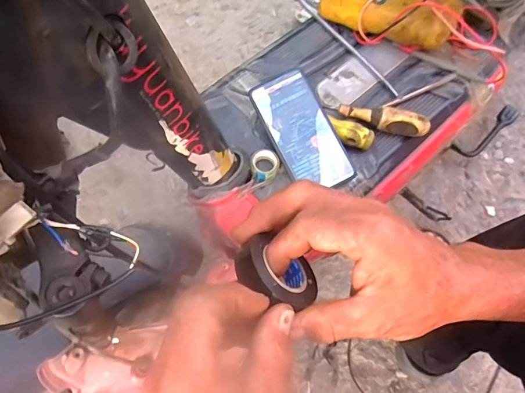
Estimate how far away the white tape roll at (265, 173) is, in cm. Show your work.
Edges: (265, 149), (265, 181)
True size across the line of sight ≈ 4.1 cm
Size in pixels = 181 − 149 = 32 px
Focal length ≈ 410 px
Distance from the camera = focal length × true size / size in pixels = 410 × 4.1 / 32 = 52.5 cm
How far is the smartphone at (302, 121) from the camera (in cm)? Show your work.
Edges: (271, 79), (330, 187)
True size across the line of sight ≈ 15.5 cm
Size in pixels = √((330 − 271)² + (187 − 79)²) = 123 px
Distance from the camera = focal length × true size / size in pixels = 410 × 15.5 / 123 = 51.7 cm
